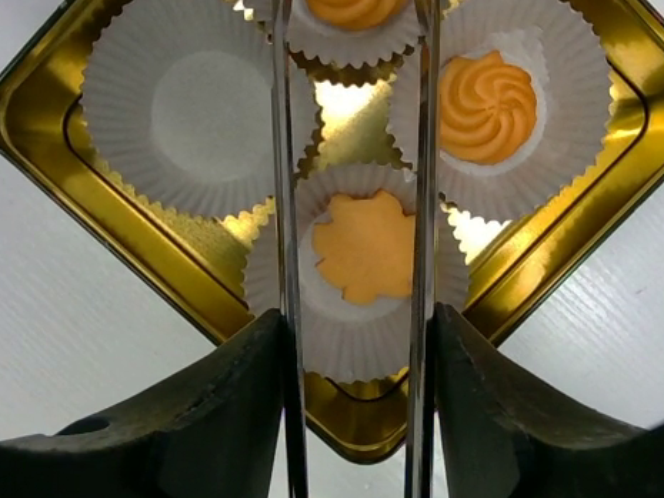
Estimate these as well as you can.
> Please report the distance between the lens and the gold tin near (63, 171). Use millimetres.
approx. 200 millimetres
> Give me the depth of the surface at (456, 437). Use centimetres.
approx. 8.2 centimetres
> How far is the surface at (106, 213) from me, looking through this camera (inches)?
approx. 7.9 inches
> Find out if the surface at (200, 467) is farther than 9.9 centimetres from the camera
no
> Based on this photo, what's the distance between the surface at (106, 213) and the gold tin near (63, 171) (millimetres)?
approx. 20 millimetres
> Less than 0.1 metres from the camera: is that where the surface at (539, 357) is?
no
